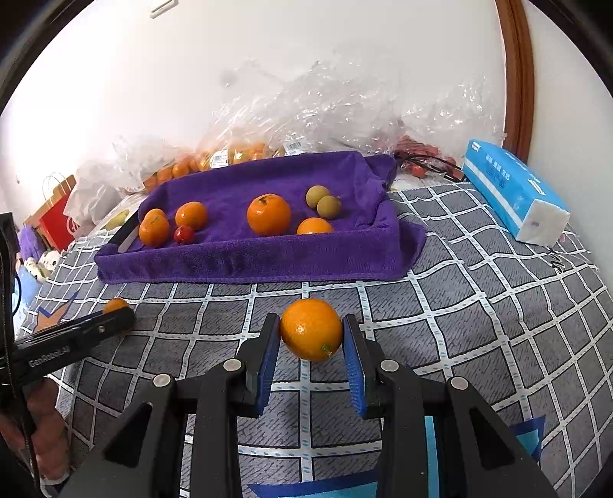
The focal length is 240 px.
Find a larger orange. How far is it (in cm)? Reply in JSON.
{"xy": [311, 329], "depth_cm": 10.3}
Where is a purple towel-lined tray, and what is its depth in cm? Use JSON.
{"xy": [369, 244], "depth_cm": 16.6}
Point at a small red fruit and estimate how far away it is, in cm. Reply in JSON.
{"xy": [184, 234], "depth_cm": 22.9}
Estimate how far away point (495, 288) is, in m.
0.141
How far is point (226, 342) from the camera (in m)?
0.149
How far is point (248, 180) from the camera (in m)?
0.335
